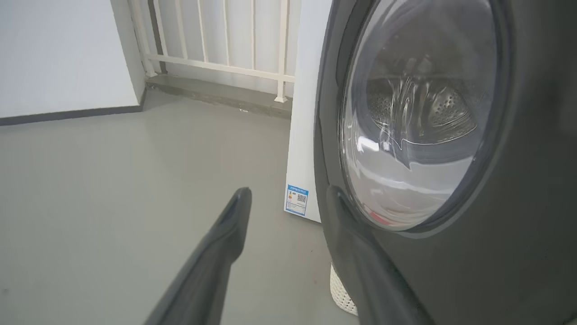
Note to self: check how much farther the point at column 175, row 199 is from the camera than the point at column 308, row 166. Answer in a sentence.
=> Behind the point at column 308, row 166, at a greater camera distance, sits the point at column 175, row 199, by 11.4 centimetres.
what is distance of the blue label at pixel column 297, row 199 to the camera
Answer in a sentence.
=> In camera coordinates, the blue label at pixel column 297, row 199 has a depth of 62.6 centimetres.
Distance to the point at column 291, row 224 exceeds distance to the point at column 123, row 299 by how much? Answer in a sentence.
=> The point at column 291, row 224 sits deeper in the scene than the point at column 123, row 299, by 23.4 centimetres.
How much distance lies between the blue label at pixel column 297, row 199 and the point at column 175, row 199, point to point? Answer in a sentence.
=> The blue label at pixel column 297, row 199 and the point at column 175, row 199 are 37.9 centimetres apart.
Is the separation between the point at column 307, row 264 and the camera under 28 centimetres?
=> no
